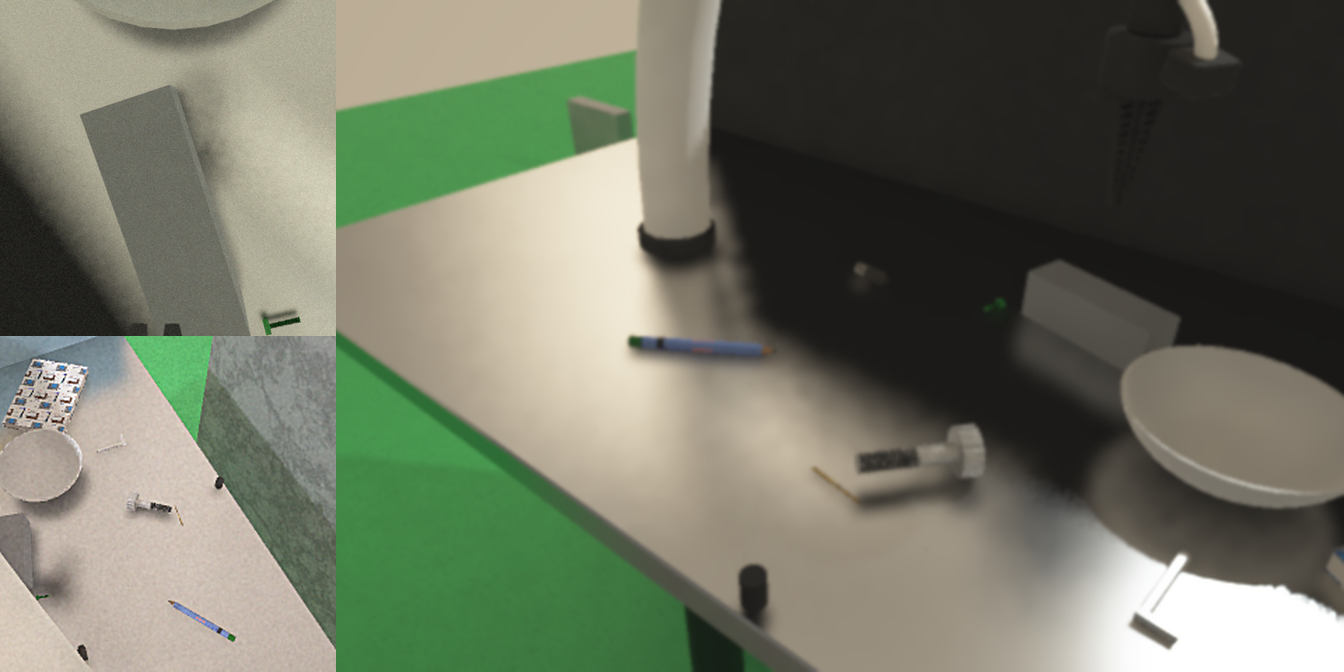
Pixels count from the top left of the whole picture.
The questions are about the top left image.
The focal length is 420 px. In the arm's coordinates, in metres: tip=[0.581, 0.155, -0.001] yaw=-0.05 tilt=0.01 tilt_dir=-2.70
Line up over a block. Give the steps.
Block: at (166, 214)
Going straight down, the gripper lands at: (174, 240)
Error right in the image ≈ -0.004 m
Error up in the image ≈ 0.014 m
Image right, in the arm's axes = (cos(yaw), sin(yaw)) = (cos(-0.05), sin(-0.05)) = (0.999, -0.050)
Image up, in the arm's axes = (-sin(yaw), cos(yaw)) = (0.050, 0.999)
Move = error right · image right + error up · image up = -0.004 · (0.999, -0.050) + 0.014 · (0.050, 0.999) = (-0.003, 0.014) m
New position = tip + move = (0.581, 0.155) + (-0.003, 0.014) = (0.578, 0.169) m
Distance to move = √((-0.003)² + 0.014²) = 0.014 m
Lined up before the move (within 0.02 m)? 0.014 < 0.02, so yes
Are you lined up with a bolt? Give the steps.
Bolt: at (280, 323)
Going straight down, the gripper lands at: (174, 240)
Error right in the image ≈ 0.063 m
Error up in the image ≈ -0.069 m
Image right, in the arm's axes = (cos(yaw), sin(yaw)) = (cos(-0.05), sin(-0.05)) = (0.999, -0.050)
Image up, in the arm's axes = (-sin(yaw), cos(yaw)) = (0.050, 0.999)
Move = error right · image right + error up · image up = 0.063 · (0.999, -0.050) + (-0.069) · (0.050, 0.999) = (0.059, -0.072) m
New position = tip + move = (0.581, 0.155) + (0.059, -0.072) = (0.640, 0.083) m
Distance to move = √(0.059² + (-0.072)²) = 0.093 m
Lined up (within 0.02 m)? 0.093 ≥ 0.02, so no
